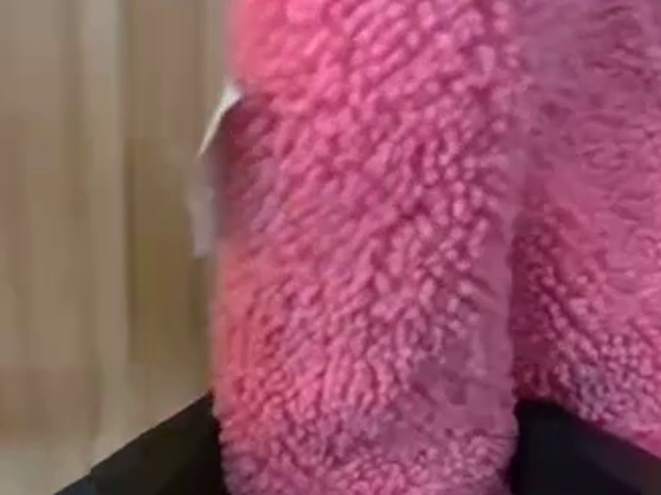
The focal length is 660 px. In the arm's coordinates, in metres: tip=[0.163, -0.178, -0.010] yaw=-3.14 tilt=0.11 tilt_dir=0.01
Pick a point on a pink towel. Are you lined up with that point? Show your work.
Pink towel: at (419, 308)
Where the gripper would land: (382, 426)
Offset right in the image ≈ 0.004 m
Offset up in the image ≈ 0.027 m
Image right, in the arm's axes = (cos(yaw), sin(yaw)) = (cos(-3.14), sin(-3.14)) = (-1.000, -0.002)
Image up, in the arm's axes = (-sin(yaw), cos(yaw)) = (0.002, -1.000)
Move = offset right * image right + offset up * image up = 0.004 * (-1.000, -0.002) + 0.027 * (0.002, -1.000) = (-0.004, -0.027) m
Target = tip + move = (0.163, -0.178) + (-0.004, -0.027) = (0.159, -0.205) m
Length of the move = sqrt((-0.004)^2 + (-0.027)^2) = 0.027 m
Lined up (within 0.02 m)? 0.027 >= 0.02, so no
